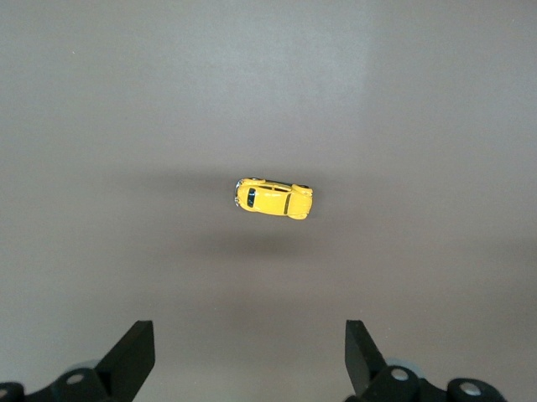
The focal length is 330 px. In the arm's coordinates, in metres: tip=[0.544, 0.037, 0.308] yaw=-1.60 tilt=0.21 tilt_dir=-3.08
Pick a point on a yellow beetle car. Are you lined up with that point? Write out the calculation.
Yellow beetle car: at (271, 197)
Going straight down, the gripper lands at: (258, 188)
Gap right in the picture ≈ 0.016 m
Gap up in the picture ≈ -0.011 m
Picture right, in the arm's axes = (cos(yaw), sin(yaw)) = (cos(-1.60), sin(-1.60)) = (-0.029, -1.000)
Picture up, in the arm's axes = (-sin(yaw), cos(yaw)) = (1.000, -0.029)
Move = gap right × picture right + gap up × picture up = 0.016 × (-0.029, -1.000) + (-0.011) × (1.000, -0.029) = (-0.011, -0.016) m
New position = tip + move = (0.544, 0.037) + (-0.011, -0.016) = (0.533, 0.021) m
Length of the move = √((-0.011)² + (-0.016)²) = 0.019 m
Lined up (within 0.02 m)? 0.019 < 0.02, so yes
